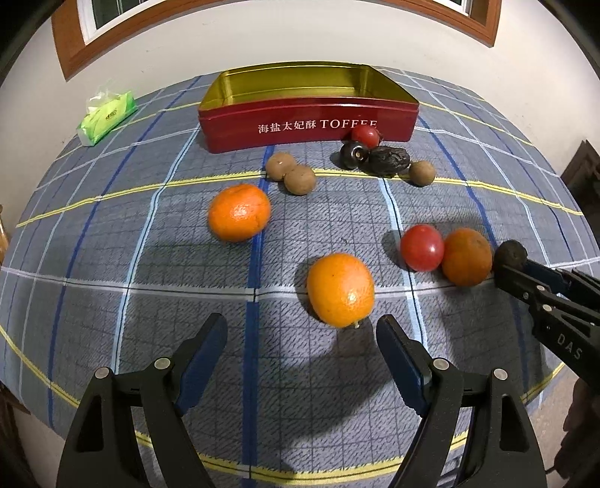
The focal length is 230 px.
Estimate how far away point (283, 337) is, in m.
0.126
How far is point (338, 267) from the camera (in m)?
0.116
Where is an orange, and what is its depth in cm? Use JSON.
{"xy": [340, 285], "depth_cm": 11.1}
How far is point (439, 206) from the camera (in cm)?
17.7
